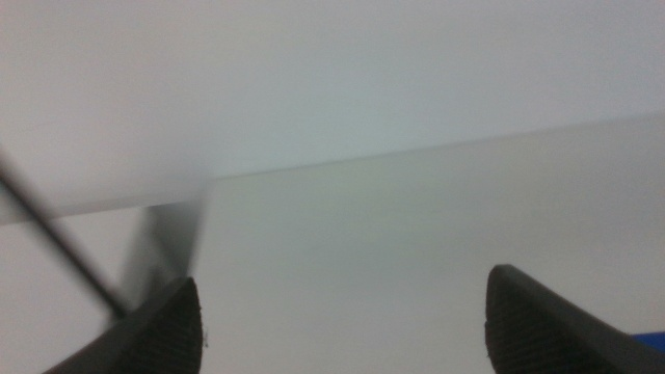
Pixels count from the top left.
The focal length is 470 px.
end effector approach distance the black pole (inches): 12
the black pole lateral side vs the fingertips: left
